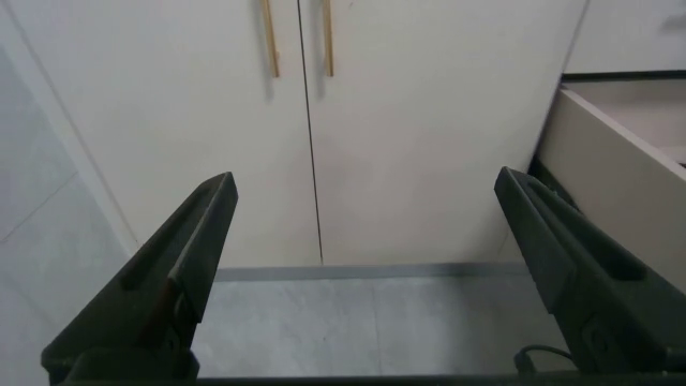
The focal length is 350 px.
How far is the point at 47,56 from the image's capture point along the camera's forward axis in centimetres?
51.0

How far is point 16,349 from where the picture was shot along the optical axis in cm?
50.0

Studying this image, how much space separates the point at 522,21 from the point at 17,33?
72.6 cm

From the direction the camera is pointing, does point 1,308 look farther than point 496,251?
No

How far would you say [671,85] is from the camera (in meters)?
0.582

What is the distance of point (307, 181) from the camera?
2.221 feet

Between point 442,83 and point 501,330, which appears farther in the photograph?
point 501,330

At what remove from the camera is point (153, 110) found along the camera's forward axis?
0.571m

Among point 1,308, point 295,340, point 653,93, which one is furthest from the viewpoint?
point 295,340

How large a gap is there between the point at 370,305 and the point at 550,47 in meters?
0.663

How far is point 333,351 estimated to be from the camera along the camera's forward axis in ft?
2.573

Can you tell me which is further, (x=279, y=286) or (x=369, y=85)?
(x=279, y=286)

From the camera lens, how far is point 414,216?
745 millimetres

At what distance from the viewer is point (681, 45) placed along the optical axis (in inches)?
21.20

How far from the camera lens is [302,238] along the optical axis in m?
0.777

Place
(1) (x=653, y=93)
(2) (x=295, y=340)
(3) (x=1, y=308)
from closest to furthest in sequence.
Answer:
(3) (x=1, y=308) < (1) (x=653, y=93) < (2) (x=295, y=340)

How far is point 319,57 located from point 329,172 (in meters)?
0.214

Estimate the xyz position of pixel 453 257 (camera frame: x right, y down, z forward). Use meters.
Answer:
(0.269, 0.143, 0.835)

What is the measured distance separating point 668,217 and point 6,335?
88.5cm

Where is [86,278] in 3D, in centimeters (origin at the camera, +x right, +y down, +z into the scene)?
(-47.7, 14.9, 64.3)

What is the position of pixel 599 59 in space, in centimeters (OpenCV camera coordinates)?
(40.8, -22.0, 54.4)

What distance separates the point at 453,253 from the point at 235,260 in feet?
1.686

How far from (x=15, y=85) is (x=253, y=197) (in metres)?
0.400
